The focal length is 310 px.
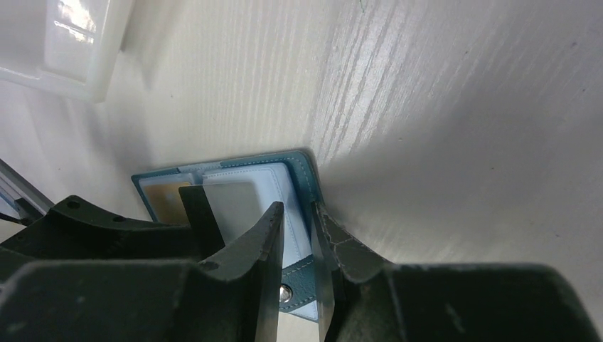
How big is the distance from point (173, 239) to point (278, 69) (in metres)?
0.134

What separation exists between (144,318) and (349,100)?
0.359ft

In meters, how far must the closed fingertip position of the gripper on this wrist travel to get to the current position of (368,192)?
0.036

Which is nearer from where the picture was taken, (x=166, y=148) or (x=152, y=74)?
(x=152, y=74)

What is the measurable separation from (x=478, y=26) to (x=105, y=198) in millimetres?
320

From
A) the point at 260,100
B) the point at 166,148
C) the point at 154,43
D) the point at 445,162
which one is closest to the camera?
the point at 445,162

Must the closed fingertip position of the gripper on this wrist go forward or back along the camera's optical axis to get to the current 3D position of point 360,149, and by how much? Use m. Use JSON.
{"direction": "back", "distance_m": 0.019}

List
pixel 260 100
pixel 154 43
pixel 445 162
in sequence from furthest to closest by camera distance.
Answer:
1. pixel 154 43
2. pixel 260 100
3. pixel 445 162

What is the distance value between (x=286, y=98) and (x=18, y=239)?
18.6cm

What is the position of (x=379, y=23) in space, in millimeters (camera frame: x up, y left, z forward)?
(52, -28, 107)

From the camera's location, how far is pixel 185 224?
0.218 m

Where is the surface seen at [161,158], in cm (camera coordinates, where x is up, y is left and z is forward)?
(0.9, 9.6, 21.3)

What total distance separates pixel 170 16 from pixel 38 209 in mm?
415

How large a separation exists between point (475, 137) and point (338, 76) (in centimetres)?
5.5

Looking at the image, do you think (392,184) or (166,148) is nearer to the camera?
(392,184)

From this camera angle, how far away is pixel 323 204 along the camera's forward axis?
0.141m

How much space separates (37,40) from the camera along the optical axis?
152mm

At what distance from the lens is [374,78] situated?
11.6cm

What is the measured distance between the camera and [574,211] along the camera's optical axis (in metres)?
0.098

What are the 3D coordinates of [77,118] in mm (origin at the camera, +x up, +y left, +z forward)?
(45, 189, 259)

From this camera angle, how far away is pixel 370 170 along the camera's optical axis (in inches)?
5.17

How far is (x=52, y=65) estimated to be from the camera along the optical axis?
0.152m

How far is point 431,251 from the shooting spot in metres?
0.131

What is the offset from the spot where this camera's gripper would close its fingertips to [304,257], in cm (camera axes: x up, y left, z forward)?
(-2.9, -0.4, 1.5)

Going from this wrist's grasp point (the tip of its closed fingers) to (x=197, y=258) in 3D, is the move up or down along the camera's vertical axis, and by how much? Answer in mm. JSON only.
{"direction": "down", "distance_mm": 41}

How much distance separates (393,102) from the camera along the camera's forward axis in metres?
0.115

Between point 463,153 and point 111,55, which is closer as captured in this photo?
point 463,153
